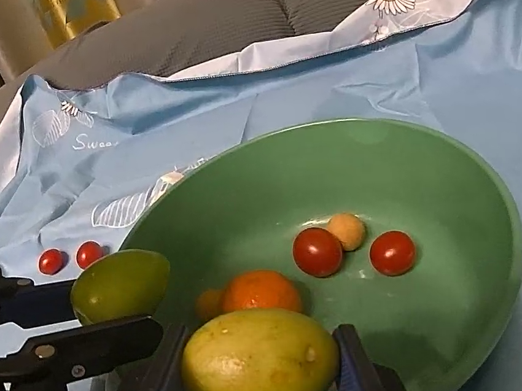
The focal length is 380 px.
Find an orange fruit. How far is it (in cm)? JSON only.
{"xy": [255, 288], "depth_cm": 20.3}
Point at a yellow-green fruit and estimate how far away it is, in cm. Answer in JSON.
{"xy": [251, 366], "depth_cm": 9.4}
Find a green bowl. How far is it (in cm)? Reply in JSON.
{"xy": [234, 216], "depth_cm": 26.0}
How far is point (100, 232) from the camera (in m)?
0.358
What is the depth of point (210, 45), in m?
0.536
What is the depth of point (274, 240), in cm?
26.5
